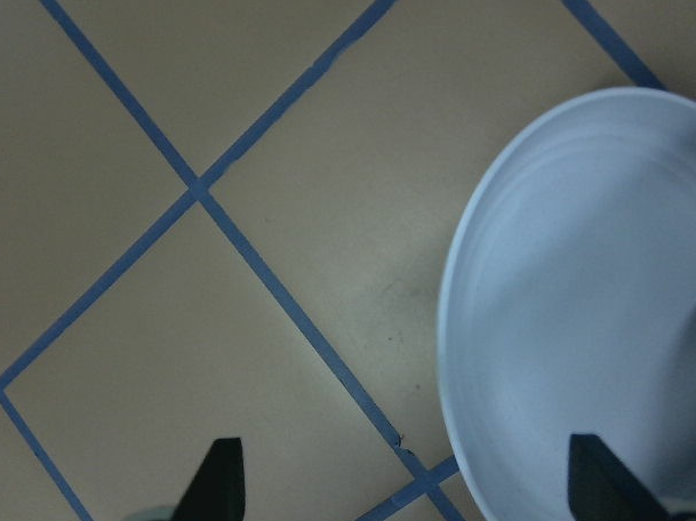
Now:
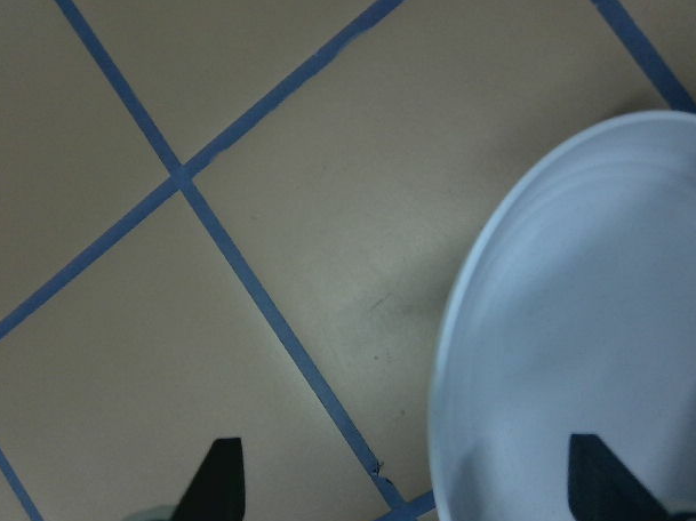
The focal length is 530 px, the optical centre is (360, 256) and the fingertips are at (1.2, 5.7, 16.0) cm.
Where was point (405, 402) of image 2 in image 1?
[419, 377]
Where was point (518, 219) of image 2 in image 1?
[501, 194]
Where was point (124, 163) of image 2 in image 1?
[144, 180]
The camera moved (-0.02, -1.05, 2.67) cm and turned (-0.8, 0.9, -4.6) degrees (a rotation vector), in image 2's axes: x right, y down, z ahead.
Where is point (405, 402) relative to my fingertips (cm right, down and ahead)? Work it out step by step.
Match in image 1: (419, 377)
Lens distortion: small
Without the rotation = (419, 377) rotated by (0.8, -0.9, 4.6) degrees = (401, 373)
Shift in y = 373 − 402 = -29 px
Pixels from centre = 373 − 256 = 117 px
Depth = (focal length × move down − pixels from centre × move ahead) / shift = (530 × (-1.05) − 117 × 2.67) / (-29) = (-556.5 − 312.39) / (-29) = -868.89 / (-29) = 30.0 cm
Right of the camera = (x − centre x) × depth / focal length = (405 − 360) × 30.0 / 530 = 2.5 cm
Down from the camera = (y − centre y) × depth / focal length = (402 − 256) × 30.0 / 530 = 8.3 cm
Offset = (right, down, depth) − fingertips = (2.5, 8.3, 30.0) − (1.2, 5.7, 16.0) = (1.3, 2.6, 14.0) cm
Would the fingertips close on that exact spot? no
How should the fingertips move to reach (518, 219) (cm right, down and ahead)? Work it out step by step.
Match in image 1: (501, 194)
Lens distortion: small
Without the rotation = (501, 194) rotated by (0.8, -0.9, 4.6) degrees = (497, 198)
Shift in x = 497 − 518 = -21 px
Pixels from centre = 497 − 360 = 137 px
Depth = (focal length × move right − pixels from centre × move ahead) / shift = (530 × (-0.02) − 137 × 2.67) / (-21) = (-10.6 − 365.79) / (-21) = -376.39 / (-21) = 17.9 cm
Right of the camera = (x − centre x) × depth / focal length = (518 − 360) × 17.9 / 530 = 5.3 cm
Down from the camera = (y − centre y) × depth / focal length = (219 − 256) × 17.9 / 530 = -1.2 cm
Offset = (right, down, depth) − fingertips = (5.3, -1.2, 17.9) − (1.2, 5.7, 16.0) = (4.1, -6.9, 1.9) cm
Would the fingertips close on that exact spot? no
